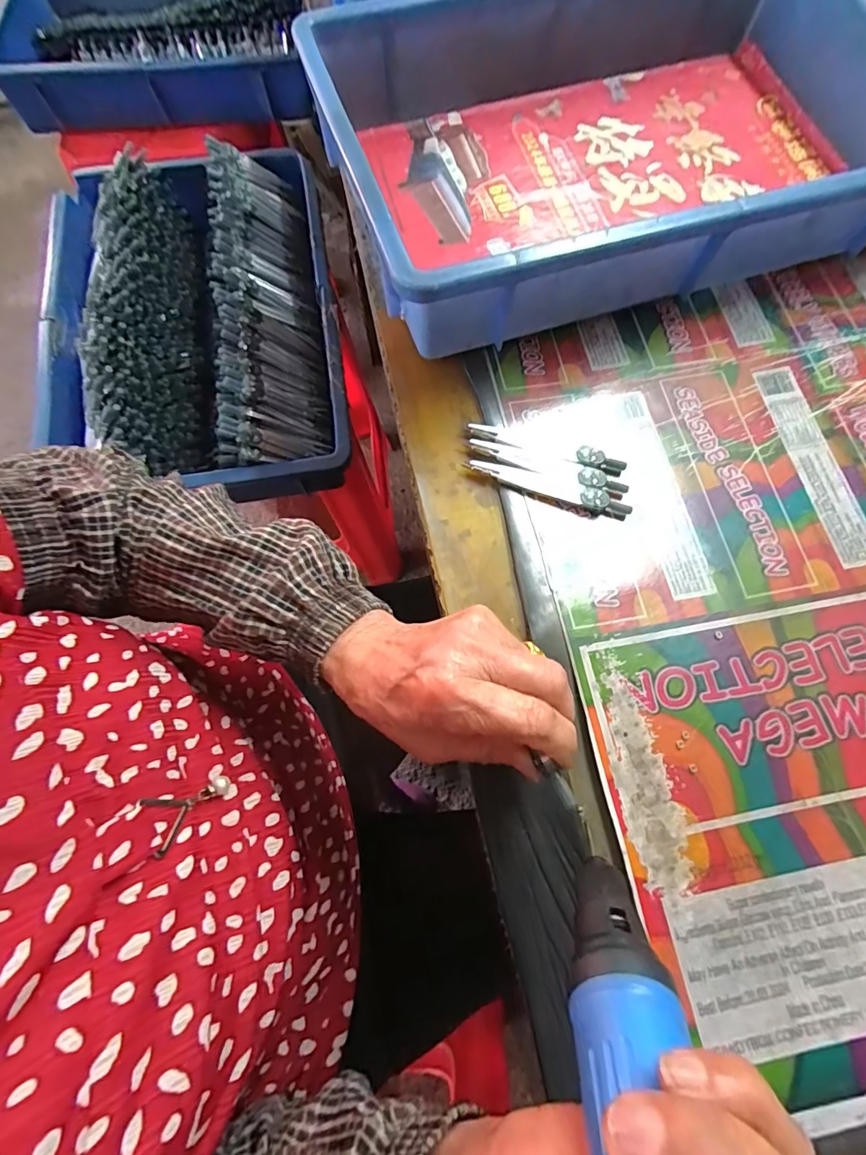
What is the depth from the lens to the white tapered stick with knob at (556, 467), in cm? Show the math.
Opposite edges: (468, 447), (627, 486)
Actual span across the line of sight ≈ 11.1 cm
Apparent span = √((627 − 468)² + (486 − 447)²) = 164 px
Focal length ≈ 480 px
Depth = focal length × actual span ÷ apparent span = 480 × 11.1 ÷ 164 = 32.5 cm
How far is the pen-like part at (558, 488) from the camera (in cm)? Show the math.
Opposite edges: (468, 463), (631, 512)
Actual span across the line of sight ≈ 11.3 cm
Apparent span = √((631 − 468)² + (512 − 463)²) = 170 px
Depth = focal length × actual span ÷ apparent span = 480 × 11.3 ÷ 170 = 31.9 cm
